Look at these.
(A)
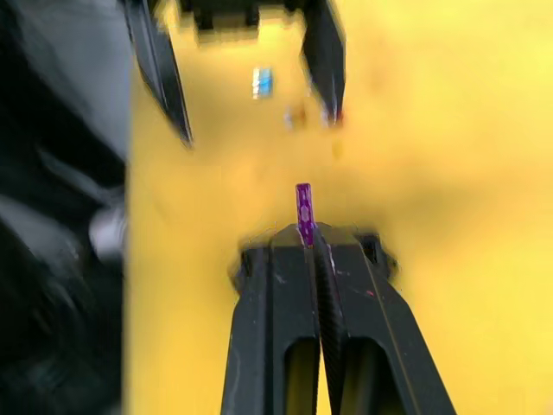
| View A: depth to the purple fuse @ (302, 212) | 11 centimeters |
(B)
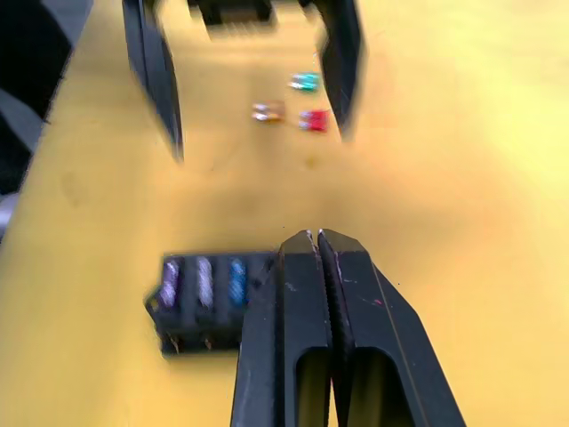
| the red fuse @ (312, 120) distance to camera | 24 centimeters |
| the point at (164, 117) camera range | 14 centimeters |
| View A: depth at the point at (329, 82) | 17 centimeters |
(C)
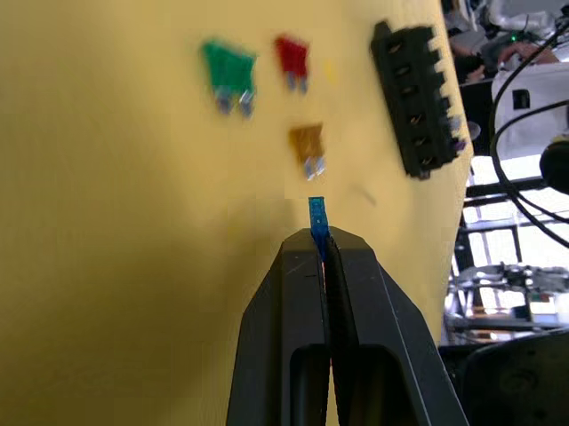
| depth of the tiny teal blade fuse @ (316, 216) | 10 centimeters |
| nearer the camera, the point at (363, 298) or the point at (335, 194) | the point at (363, 298) |
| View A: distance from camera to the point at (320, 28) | 17 centimeters |
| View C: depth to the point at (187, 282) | 8 centimeters |
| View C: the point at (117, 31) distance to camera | 8 centimeters |
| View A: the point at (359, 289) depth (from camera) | 7 centimeters |
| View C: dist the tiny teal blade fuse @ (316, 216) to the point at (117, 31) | 7 centimeters |
